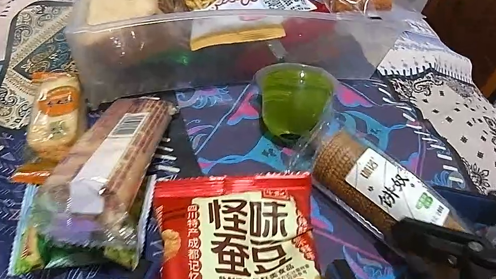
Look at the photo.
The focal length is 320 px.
Question: To pick up the green jelly cup at (295, 101), how wide is it across, in cm? A rough figure will do.
Answer: approximately 5 centimetres

Question: For this image, determine the depth of the long striped biscuit pack at (110, 171). I need it in cm. A rough figure will do.
Answer: approximately 13 centimetres

Question: How far back from the lens is the green jelly cup at (295, 101), in cm? A rough figure will do.
Answer: approximately 19 centimetres

Question: Tell me which of the small orange pack at (53, 111) and the red snack bag at (238, 264) sits nearer to the lens.
Answer: the red snack bag

Question: Find the depth of the green pack at (33, 247). I need it in cm. A rough figure will do.
Answer: approximately 12 centimetres

